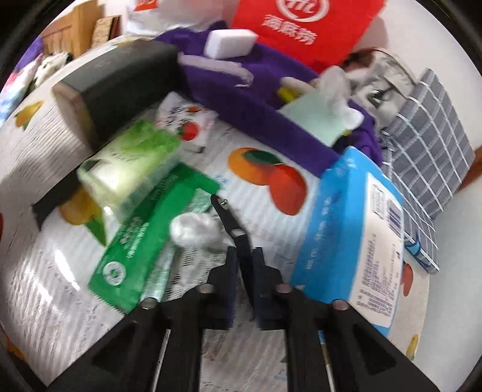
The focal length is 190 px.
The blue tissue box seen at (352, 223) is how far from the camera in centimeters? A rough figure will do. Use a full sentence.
In camera coordinates, the blue tissue box seen at (352, 223) has a depth of 11 cm.

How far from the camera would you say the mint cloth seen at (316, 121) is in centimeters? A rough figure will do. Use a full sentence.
In camera coordinates, the mint cloth seen at (316, 121) has a depth of 18 cm.

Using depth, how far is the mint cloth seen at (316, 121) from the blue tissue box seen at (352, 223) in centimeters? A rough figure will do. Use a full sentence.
In the real scene, the mint cloth seen at (316, 121) and the blue tissue box seen at (352, 223) are separated by 12 cm, point to point.

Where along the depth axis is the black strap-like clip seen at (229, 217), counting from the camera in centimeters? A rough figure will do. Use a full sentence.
The camera sees the black strap-like clip seen at (229, 217) at a depth of 13 cm.

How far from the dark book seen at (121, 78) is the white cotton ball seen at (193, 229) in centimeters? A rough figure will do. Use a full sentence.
The distance separating the white cotton ball seen at (193, 229) and the dark book seen at (121, 78) is roughly 14 cm.

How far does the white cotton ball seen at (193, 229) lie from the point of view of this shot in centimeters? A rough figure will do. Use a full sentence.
From where the picture was taken, the white cotton ball seen at (193, 229) is about 11 cm away.

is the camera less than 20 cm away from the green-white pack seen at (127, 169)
yes

